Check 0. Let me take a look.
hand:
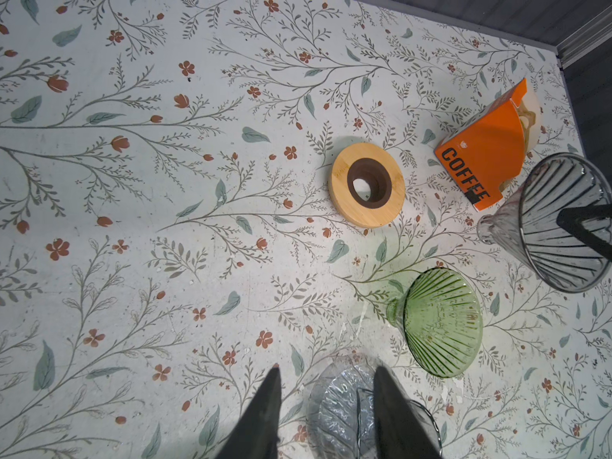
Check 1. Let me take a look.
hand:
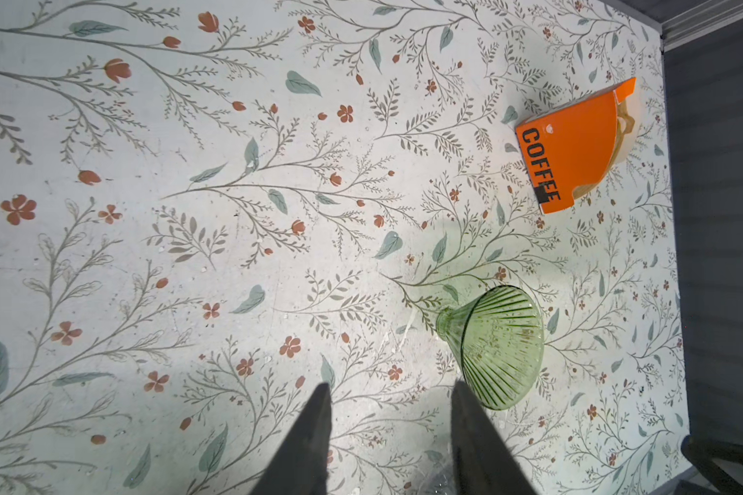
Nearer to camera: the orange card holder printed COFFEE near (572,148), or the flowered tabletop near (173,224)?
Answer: The flowered tabletop
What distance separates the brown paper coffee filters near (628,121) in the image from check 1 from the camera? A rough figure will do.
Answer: 35 centimeters
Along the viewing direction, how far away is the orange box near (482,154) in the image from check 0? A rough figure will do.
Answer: 34 centimeters
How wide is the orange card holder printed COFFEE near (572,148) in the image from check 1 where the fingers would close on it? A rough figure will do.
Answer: 8 centimeters
